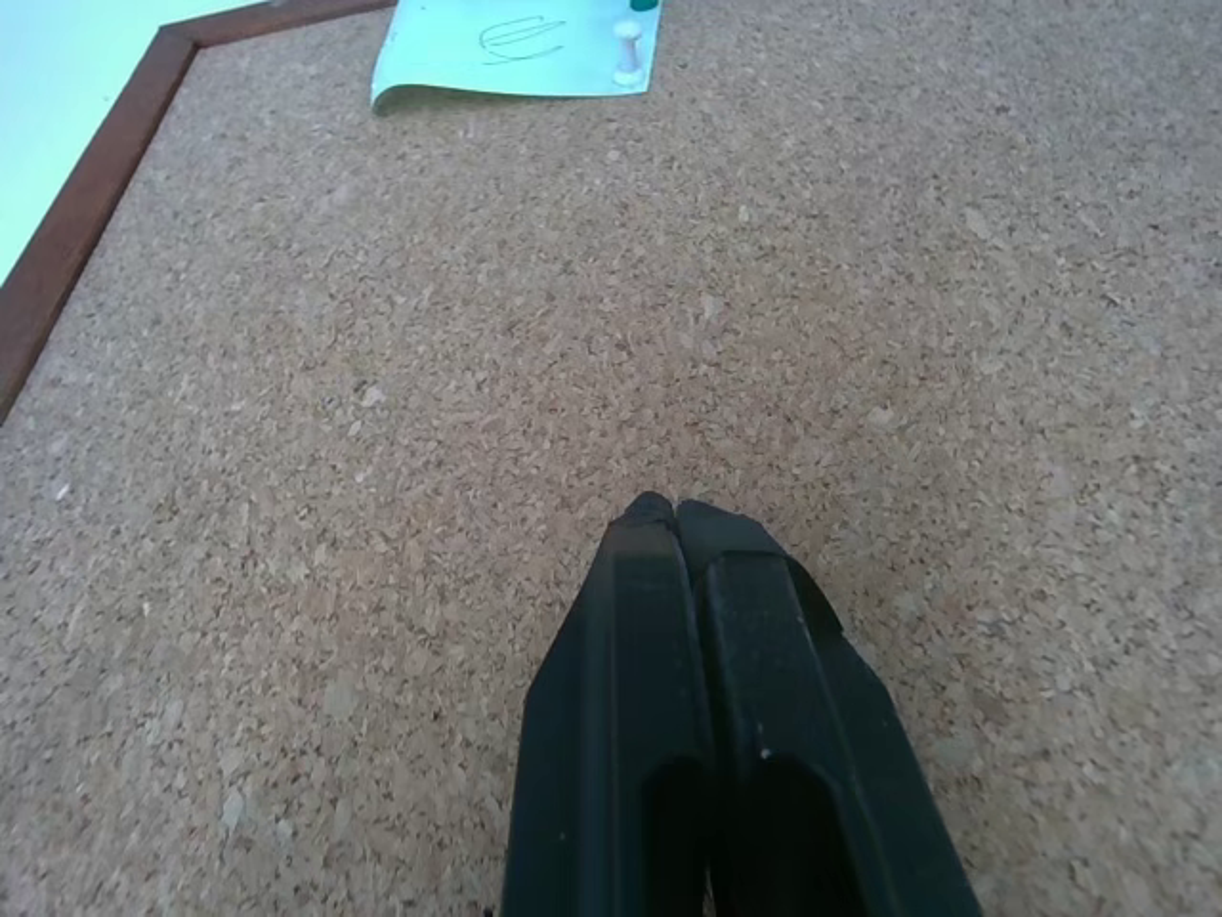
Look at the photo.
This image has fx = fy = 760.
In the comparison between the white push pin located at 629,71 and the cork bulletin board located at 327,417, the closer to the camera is the cork bulletin board.
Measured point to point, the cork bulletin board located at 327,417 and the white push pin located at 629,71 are 11.3 cm apart.
